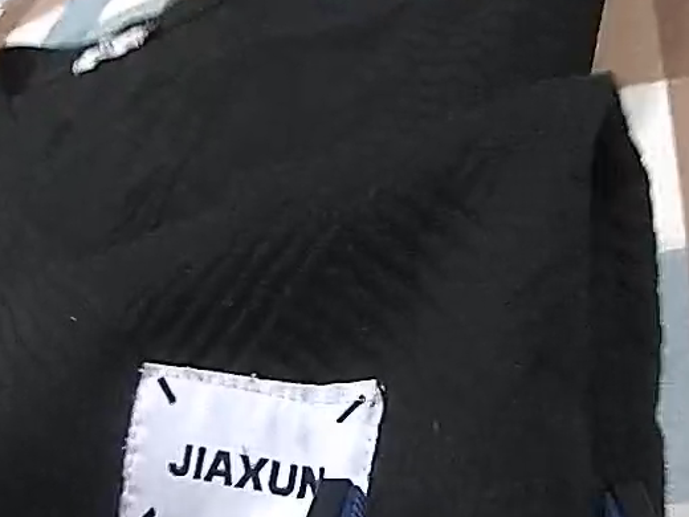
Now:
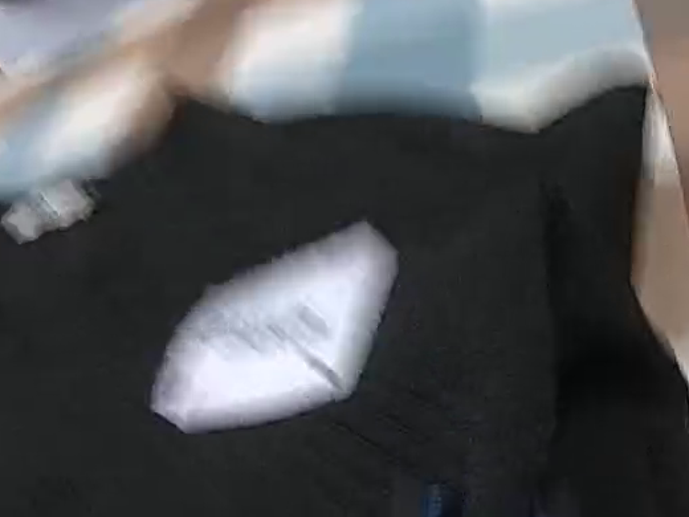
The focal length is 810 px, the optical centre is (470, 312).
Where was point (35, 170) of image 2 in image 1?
[91, 20]
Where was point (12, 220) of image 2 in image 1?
[71, 59]
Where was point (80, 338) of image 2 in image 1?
[127, 118]
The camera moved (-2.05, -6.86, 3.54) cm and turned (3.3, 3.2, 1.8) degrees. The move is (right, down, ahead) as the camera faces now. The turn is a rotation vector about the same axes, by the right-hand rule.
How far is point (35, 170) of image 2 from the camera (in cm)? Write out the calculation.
Same point in image 1: (91, 20)
Lens distortion: too large to triangulate
Estimated depth: about 42.2 cm
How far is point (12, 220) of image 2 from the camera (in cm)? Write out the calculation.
Same point in image 1: (71, 59)
Lens distortion: too large to triangulate
Estimated depth: about 36.8 cm
